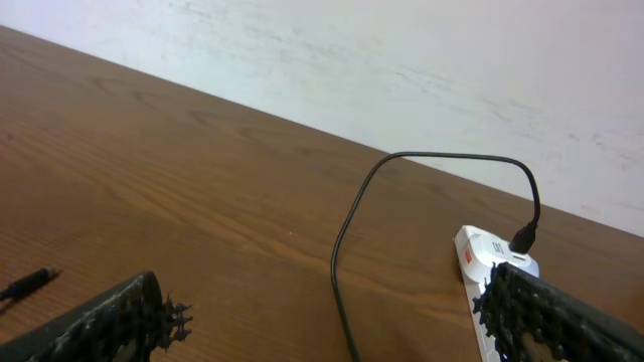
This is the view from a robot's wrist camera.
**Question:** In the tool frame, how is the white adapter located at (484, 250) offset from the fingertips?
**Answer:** 16.6 centimeters to the right, 13.1 centimeters down and 19.8 centimeters forward.

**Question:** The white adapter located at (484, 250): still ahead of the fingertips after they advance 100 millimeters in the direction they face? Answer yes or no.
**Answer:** Yes.

